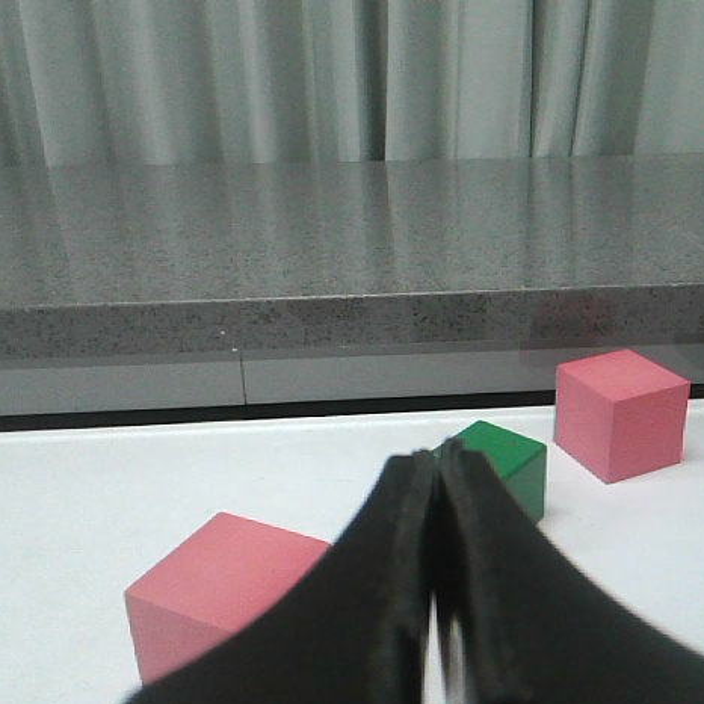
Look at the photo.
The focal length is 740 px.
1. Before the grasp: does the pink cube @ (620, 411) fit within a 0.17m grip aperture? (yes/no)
yes
